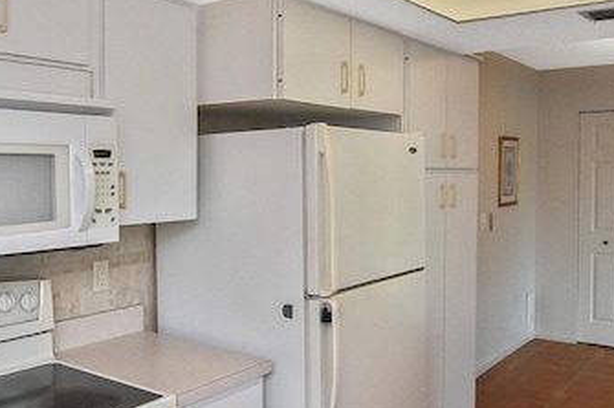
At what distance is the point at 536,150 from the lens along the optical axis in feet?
20.1

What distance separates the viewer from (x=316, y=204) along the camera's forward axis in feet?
7.06

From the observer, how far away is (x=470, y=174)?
12.0 ft

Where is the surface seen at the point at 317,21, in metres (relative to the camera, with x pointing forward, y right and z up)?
(2.39, 0.03, 0.67)

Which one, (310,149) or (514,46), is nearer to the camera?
(310,149)

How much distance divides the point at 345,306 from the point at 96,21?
1.22 m

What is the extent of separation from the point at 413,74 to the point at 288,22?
1.02m

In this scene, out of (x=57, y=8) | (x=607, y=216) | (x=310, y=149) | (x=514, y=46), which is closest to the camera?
(x=57, y=8)

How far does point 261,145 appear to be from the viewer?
7.41 feet

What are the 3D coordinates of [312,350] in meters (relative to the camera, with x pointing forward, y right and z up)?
(2.18, 0.01, -0.48)

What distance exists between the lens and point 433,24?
112 inches

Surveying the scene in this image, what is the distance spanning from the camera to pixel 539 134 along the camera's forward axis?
6153mm

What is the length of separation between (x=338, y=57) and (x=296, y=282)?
90cm

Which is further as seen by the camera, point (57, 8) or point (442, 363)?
point (442, 363)

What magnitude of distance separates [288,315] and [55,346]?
0.81 m

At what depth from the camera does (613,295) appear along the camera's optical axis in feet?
19.4

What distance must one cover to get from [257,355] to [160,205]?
2.04 ft

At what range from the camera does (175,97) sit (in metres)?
2.23

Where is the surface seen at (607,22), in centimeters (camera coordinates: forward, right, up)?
(293, 125, 77)

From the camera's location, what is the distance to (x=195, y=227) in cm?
244

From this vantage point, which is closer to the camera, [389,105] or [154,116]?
[154,116]

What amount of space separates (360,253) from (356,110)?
67cm

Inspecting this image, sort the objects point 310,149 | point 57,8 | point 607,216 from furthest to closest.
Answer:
point 607,216 > point 310,149 > point 57,8
